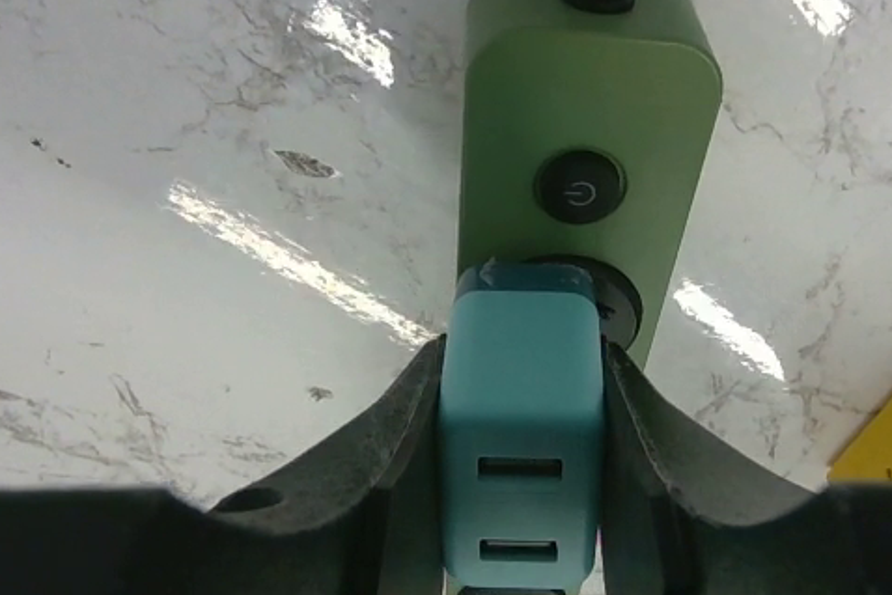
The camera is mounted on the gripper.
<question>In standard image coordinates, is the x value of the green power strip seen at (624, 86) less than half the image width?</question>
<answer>No</answer>
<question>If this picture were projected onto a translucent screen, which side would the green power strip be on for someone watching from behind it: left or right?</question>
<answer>Left</answer>
